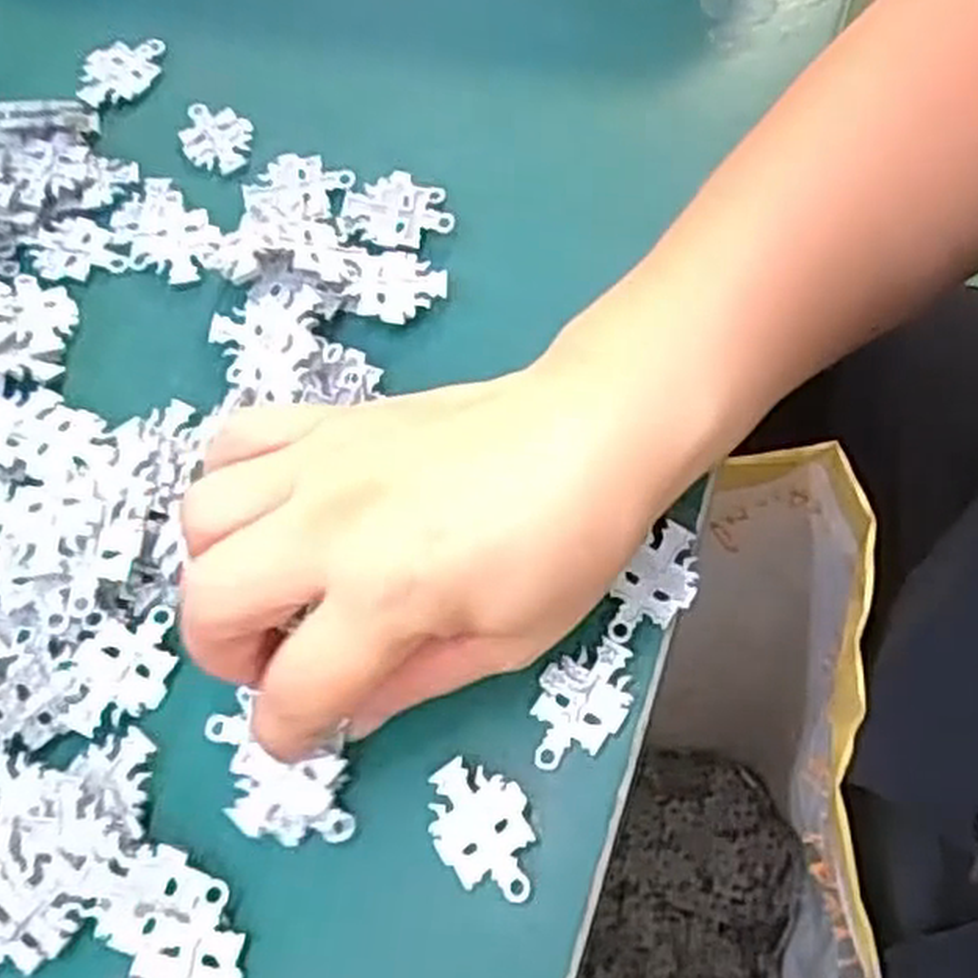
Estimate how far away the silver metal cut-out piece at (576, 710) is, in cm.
28.3
